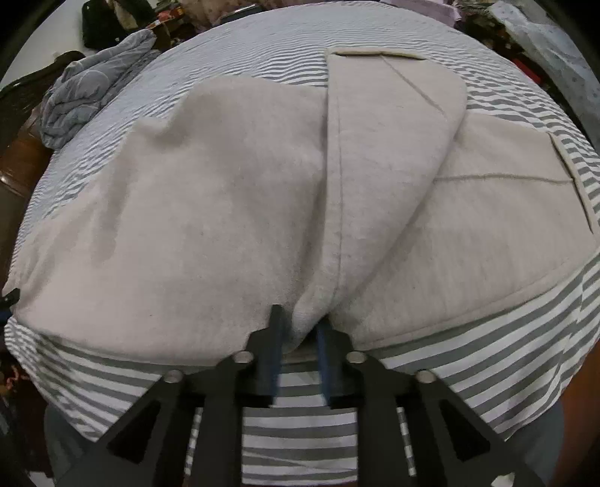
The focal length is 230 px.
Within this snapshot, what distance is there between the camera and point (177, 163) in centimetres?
17.1

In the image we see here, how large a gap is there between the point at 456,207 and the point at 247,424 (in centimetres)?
19.2

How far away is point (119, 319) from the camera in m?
0.130

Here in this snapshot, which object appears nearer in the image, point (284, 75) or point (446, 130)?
point (446, 130)

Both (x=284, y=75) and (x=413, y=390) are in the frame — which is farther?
(x=284, y=75)

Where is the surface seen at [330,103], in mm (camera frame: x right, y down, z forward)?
(29, -129, 169)

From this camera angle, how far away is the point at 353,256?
0.374ft

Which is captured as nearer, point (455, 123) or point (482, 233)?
point (482, 233)

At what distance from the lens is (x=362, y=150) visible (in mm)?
140

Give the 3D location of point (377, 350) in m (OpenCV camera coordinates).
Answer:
(0.045, 0.055, 0.116)

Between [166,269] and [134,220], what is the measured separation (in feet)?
0.221

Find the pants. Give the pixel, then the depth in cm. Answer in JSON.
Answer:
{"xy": [224, 209], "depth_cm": 15.1}

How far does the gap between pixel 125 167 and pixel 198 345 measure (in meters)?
0.195

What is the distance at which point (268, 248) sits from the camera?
138 mm

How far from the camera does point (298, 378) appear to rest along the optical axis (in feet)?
0.384

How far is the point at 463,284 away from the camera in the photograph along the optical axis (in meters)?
0.110

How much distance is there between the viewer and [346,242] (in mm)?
115

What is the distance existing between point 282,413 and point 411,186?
15.8 cm
